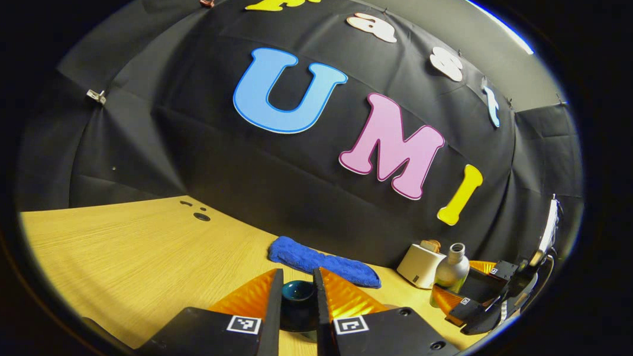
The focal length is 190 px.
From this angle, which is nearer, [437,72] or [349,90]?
[349,90]

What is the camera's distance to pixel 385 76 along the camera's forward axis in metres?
0.651

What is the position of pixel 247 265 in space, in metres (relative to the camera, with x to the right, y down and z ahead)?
(-0.148, 0.216, 0.359)

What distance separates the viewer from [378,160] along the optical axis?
0.647m

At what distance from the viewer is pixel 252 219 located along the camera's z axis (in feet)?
2.183

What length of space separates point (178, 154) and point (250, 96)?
0.367 m

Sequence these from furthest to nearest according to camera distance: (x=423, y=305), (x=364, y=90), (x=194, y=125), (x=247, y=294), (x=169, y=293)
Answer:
(x=364, y=90) > (x=194, y=125) > (x=423, y=305) > (x=169, y=293) > (x=247, y=294)

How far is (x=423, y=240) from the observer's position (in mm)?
705

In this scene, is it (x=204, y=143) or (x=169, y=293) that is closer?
(x=169, y=293)

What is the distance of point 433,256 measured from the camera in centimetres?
55.1

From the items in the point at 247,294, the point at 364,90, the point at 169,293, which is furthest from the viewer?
the point at 364,90

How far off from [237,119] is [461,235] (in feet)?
3.782

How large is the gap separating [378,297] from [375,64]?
0.937 meters

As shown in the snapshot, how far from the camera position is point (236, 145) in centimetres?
60.7

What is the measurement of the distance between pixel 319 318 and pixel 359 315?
0.019m

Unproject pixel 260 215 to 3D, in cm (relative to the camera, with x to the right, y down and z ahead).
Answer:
(-20.4, 15.4, 66.1)

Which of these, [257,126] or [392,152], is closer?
[257,126]

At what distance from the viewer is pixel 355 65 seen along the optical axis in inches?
24.95

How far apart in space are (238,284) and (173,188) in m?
0.588

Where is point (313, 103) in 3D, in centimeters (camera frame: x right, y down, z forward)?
(-0.6, -29.0, 61.4)

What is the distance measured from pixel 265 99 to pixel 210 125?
0.219 meters

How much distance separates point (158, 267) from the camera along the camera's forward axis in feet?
0.608

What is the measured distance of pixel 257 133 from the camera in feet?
1.979
